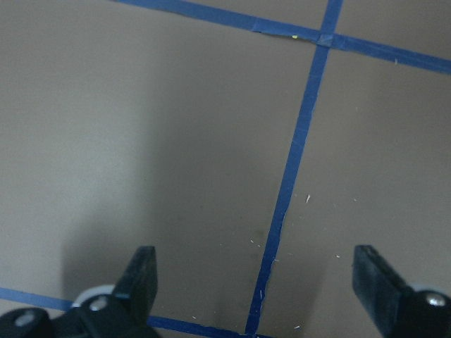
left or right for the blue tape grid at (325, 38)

right

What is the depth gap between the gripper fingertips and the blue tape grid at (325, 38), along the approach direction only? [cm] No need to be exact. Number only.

10

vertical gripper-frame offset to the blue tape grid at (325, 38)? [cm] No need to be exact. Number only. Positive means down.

-11

